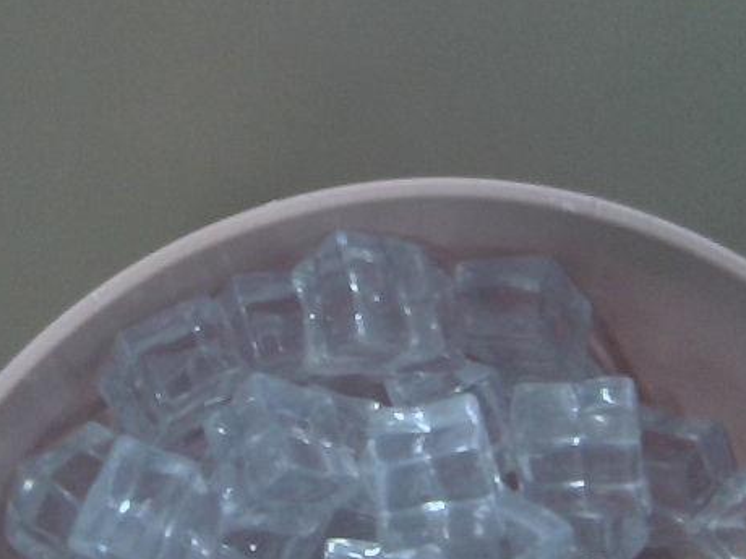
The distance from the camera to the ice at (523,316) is 16 cm.
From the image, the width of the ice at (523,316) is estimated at 3 cm.
